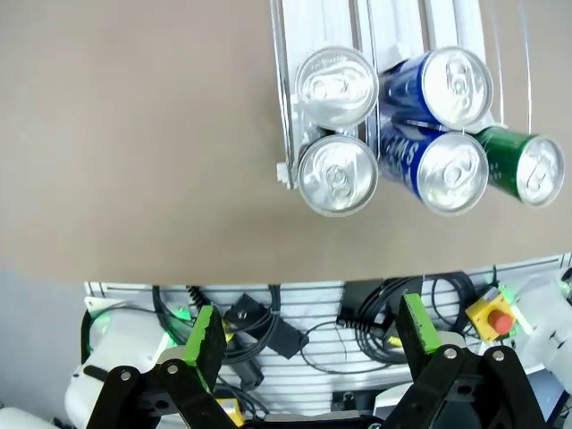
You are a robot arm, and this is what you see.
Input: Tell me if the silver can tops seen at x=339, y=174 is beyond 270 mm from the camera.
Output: no
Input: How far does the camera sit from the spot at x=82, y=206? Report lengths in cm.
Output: about 35.7 cm
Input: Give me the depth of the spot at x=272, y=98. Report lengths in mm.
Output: about 309 mm
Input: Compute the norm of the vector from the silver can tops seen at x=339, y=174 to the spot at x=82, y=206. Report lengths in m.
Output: about 0.331 m
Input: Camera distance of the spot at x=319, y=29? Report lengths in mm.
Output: about 275 mm
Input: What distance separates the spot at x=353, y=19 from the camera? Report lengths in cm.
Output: about 27.0 cm
